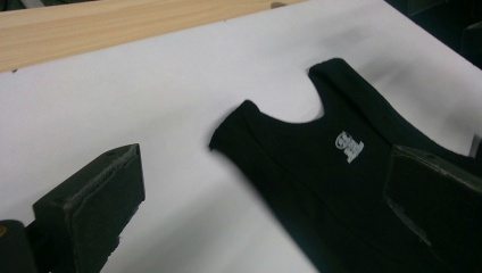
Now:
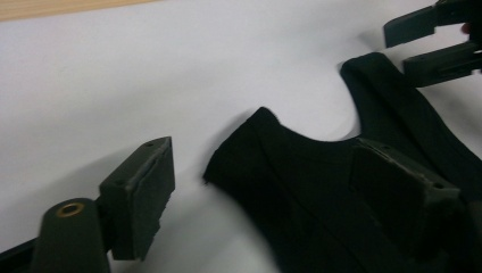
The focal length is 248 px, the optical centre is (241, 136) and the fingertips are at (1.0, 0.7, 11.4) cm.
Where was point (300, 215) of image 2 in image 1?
[278, 170]
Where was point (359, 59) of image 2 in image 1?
[322, 64]
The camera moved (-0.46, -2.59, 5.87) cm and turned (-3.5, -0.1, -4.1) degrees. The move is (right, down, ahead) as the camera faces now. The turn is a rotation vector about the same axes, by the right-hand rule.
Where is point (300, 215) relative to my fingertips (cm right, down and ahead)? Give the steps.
Same point in image 1: (278, 170)
Lens distortion: small
With the camera's turn undone = (278, 170) rotated by (3.5, 0.1, 4.1) degrees = (276, 157)
Shift in y = 157 - 215 = -58 px
Pixels from centre = 157 - 136 = 21 px
Depth = (focal length * move down - pixels from centre * move ahead) / shift = (248 * (-2.59) - 21 * 5.87) / (-58) = (-642.32 - 123.27) / (-58) = -765.59 / (-58) = 13.2 cm
Right of the camera = (x - centre x) * depth / focal length = (300 - 241) * 13.2 / 248 = 3.1 cm
Down from the camera = (y - centre y) * depth / focal length = (215 - 136) * 13.2 / 248 = 4.2 cm
Offset = (right, down, depth) - fingertips = (3.1, 4.2, 13.2) - (1.0, 0.7, 11.4) = (2.1, 3.5, 1.8) cm
If I closed now, would that point be between the fingertips? no
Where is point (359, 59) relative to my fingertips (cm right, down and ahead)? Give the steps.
Same point in image 1: (322, 64)
Lens distortion: small
With the camera's turn undone = (322, 64) rotated by (3.5, 0.1, 4.1) degrees = (330, 53)
Shift in x = 330 - 359 = -29 px
Pixels from centre = 330 - 241 = 89 px
Depth = (focal length * move right - pixels from centre * move ahead) / shift = (248 * (-0.46) - 89 * 5.87) / (-29) = (-114.08 - 522.43) / (-29) = -636.51 / (-29) = 21.9 cm
Right of the camera: about 10.6 cm
Down from the camera: about -6.9 cm
Offset = (right, down, depth) - fingertips = (10.6, -6.9, 21.9) - (1.0, 0.7, 11.4) = (9.6, -7.6, 10.5) cm
If I closed now, would that point be between the fingertips? no
